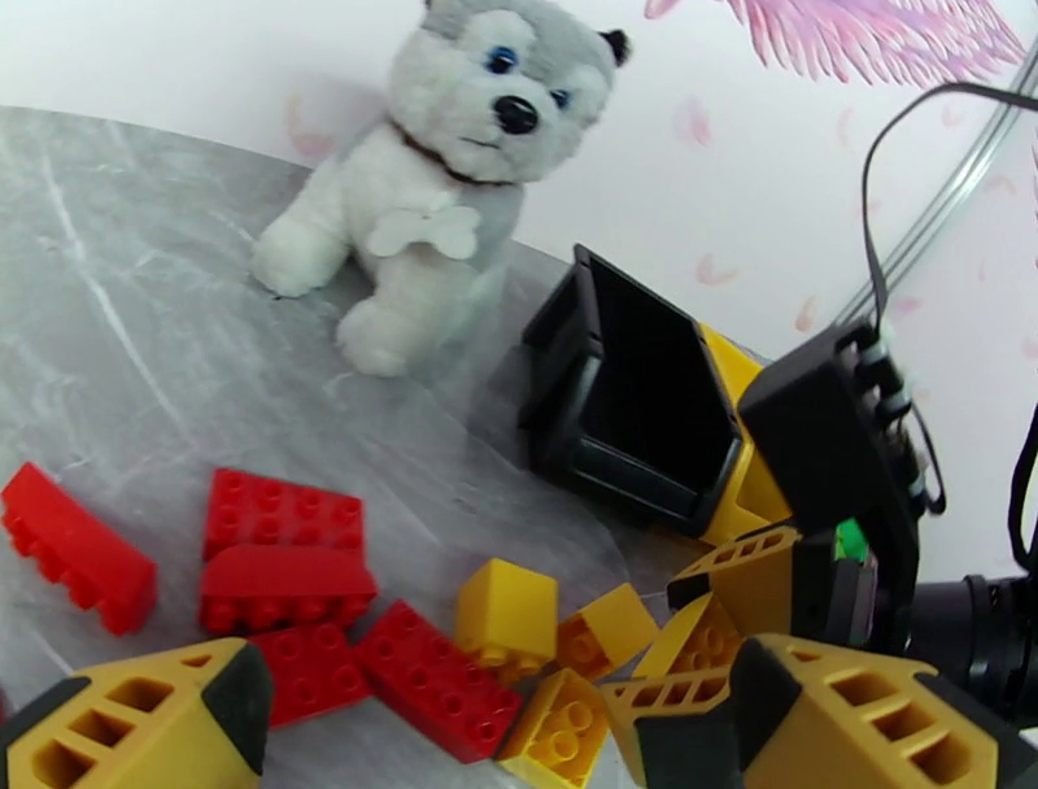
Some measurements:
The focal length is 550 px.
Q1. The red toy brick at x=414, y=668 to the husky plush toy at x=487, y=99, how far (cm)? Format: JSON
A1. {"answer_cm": 22.5}

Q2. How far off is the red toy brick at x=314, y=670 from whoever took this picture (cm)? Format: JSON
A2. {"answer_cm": 15.7}

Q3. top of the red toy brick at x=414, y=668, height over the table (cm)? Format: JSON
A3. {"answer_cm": 2.5}

